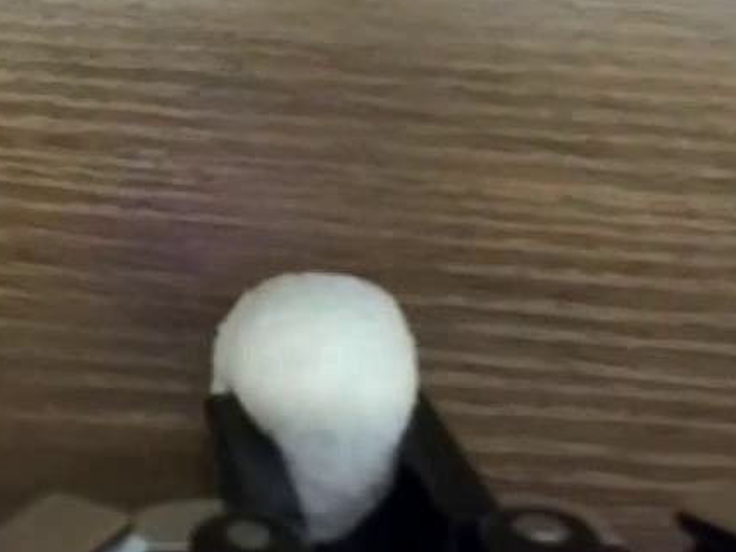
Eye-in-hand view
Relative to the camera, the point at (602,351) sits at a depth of 19.0 centimetres.
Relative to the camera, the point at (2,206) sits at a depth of 17.4 centimetres.
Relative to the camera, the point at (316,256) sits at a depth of 18.2 centimetres.
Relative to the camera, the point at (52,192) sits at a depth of 17.5 centimetres.
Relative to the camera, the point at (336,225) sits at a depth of 18.2 centimetres.
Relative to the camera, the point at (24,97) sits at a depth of 17.3 centimetres.
